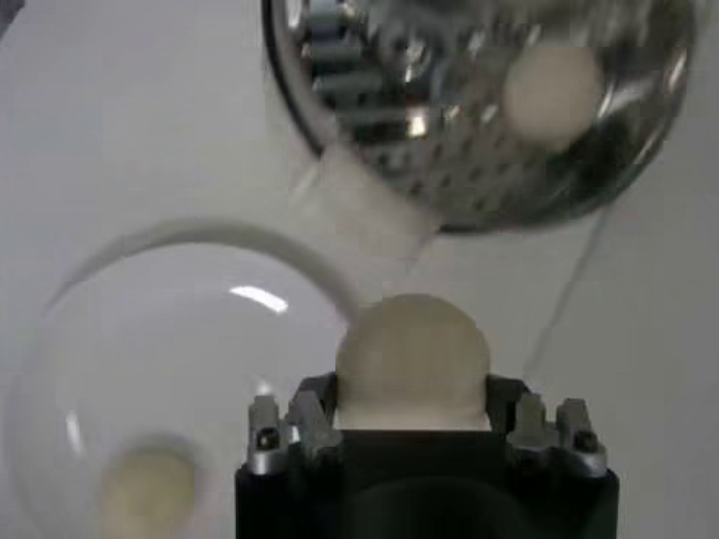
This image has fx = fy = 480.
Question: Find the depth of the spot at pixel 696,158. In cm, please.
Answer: 54.7 cm

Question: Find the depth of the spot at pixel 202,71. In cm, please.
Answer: 46.0 cm

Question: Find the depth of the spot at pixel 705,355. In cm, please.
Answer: 60.7 cm

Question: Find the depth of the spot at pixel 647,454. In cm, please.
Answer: 59.3 cm

